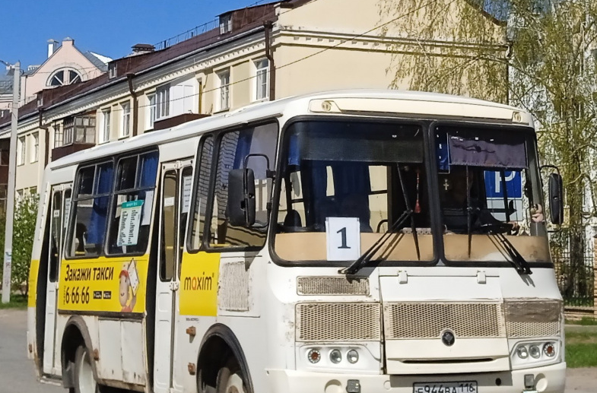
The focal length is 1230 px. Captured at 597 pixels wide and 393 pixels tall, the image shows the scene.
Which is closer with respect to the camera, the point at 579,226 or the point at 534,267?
the point at 534,267

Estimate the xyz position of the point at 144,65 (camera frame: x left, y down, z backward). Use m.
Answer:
(6.75, -5.75, -54.32)

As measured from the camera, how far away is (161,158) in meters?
11.0

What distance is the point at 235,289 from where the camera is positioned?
918cm

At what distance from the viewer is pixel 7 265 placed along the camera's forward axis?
146 ft

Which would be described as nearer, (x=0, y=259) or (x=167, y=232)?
(x=167, y=232)

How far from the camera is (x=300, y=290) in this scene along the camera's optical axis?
8.53 meters

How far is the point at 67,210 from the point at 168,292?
3162 millimetres

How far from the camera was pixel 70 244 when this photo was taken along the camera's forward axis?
42.8 ft

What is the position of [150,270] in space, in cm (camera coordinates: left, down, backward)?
(130, 65, -1091)

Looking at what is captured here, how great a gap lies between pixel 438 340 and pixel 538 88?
25780 mm

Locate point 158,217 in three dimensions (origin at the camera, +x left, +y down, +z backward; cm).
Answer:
(123, 18, -1092)

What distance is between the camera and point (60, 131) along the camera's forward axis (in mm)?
64994

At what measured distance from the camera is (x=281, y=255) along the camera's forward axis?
341 inches

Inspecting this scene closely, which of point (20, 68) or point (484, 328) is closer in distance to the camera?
point (484, 328)

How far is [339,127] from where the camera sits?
899 cm

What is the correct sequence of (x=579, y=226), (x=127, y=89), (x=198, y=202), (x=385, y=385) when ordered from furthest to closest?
1. (x=127, y=89)
2. (x=579, y=226)
3. (x=198, y=202)
4. (x=385, y=385)

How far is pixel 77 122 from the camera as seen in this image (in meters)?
60.6

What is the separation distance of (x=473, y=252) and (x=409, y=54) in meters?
25.8

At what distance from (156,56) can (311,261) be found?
156ft

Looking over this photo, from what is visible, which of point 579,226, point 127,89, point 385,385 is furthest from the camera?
point 127,89

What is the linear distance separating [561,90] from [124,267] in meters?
23.3

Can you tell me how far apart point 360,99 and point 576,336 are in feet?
54.2
